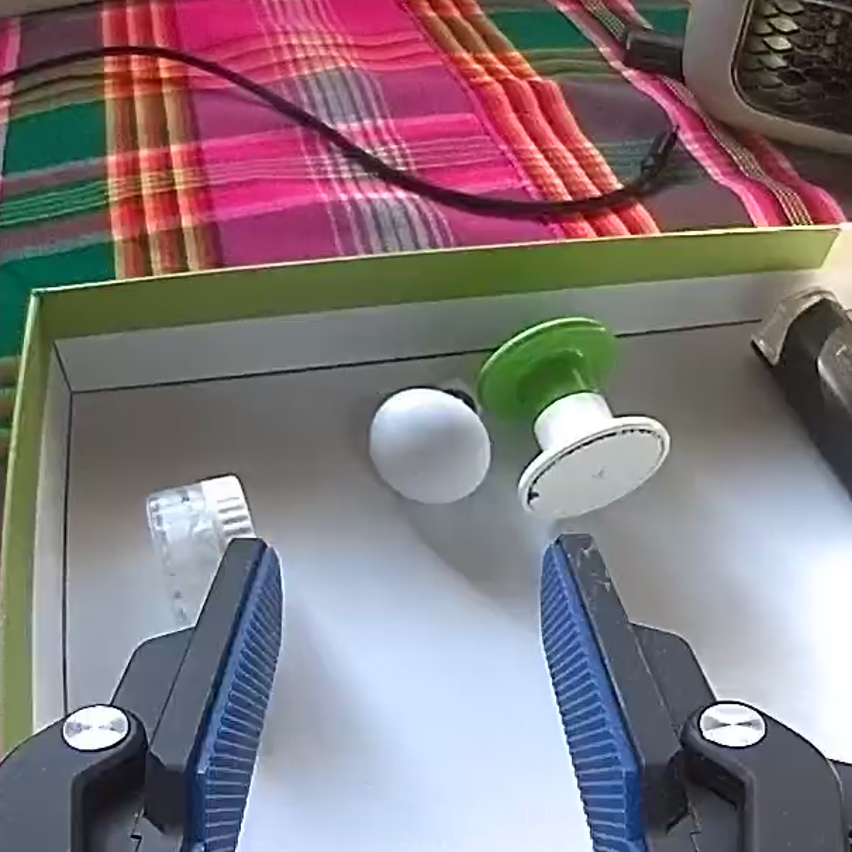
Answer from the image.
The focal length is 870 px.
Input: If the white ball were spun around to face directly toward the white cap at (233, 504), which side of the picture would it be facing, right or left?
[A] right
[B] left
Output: B
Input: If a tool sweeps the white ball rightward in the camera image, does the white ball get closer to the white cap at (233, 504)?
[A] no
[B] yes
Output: A
